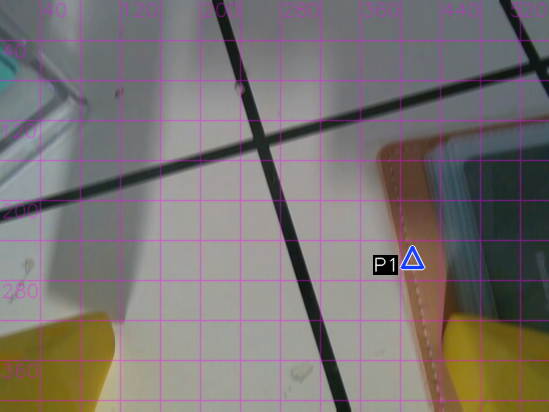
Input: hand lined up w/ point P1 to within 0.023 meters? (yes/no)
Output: No.
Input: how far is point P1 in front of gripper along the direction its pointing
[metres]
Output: 0.015 meters.
